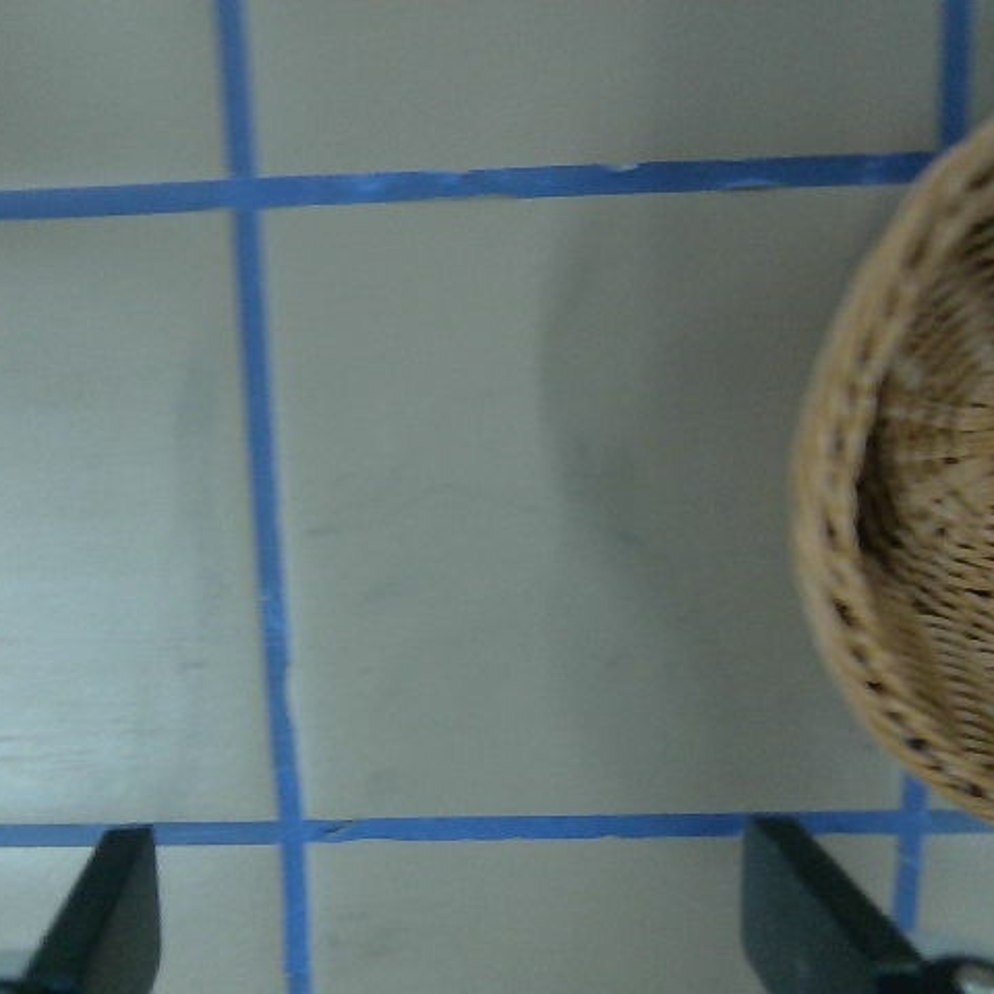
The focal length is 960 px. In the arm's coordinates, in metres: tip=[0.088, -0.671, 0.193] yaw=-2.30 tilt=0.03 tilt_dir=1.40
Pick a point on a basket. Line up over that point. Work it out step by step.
Basket: pixel (914, 440)
Spot straight below the gripper: (422, 587)
Error right in the image ~ 0.164 m
Error up in the image ~ 0.052 m
Image right, in the arm's axes = (cos(yaw), sin(yaw)) = (cos(-2.30), sin(-2.30)) = (-0.666, -0.746)
Image up, in the arm's axes = (-sin(yaw), cos(yaw)) = (0.746, -0.666)
Move = error right * image right + error up * image up = 0.164 * (-0.666, -0.746) + 0.052 * (0.746, -0.666) = (-0.070, -0.157) m
Target = tip + move = (0.088, -0.671) + (-0.070, -0.157) = (0.018, -0.828) m
Distance to move = sqrt((-0.070)**2 + (-0.157)**2) = 0.172 m
Already lined up (within 0.02 m)? 0.172 >= 0.02, so no
